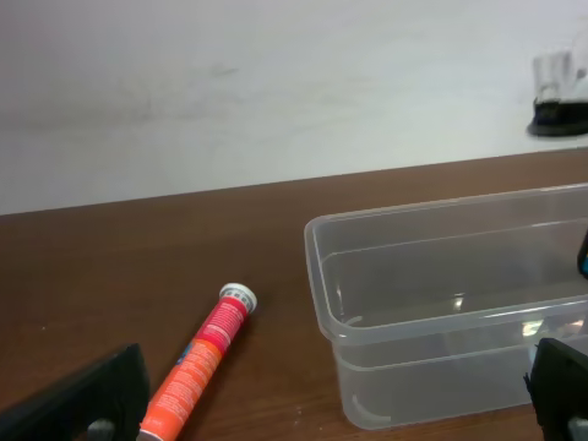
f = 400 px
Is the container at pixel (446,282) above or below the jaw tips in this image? In the image, the container at pixel (446,282) is above the jaw tips.
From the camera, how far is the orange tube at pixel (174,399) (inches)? 10.3 inches or so.
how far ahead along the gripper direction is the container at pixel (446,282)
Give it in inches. Approximately 9.0 inches.
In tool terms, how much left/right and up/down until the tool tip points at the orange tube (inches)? Shift it 4.4 inches left and 5.9 inches down.
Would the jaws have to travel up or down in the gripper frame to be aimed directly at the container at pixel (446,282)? It's down.
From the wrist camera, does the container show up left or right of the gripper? Right!
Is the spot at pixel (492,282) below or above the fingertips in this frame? In the frame, the spot at pixel (492,282) is above the fingertips.
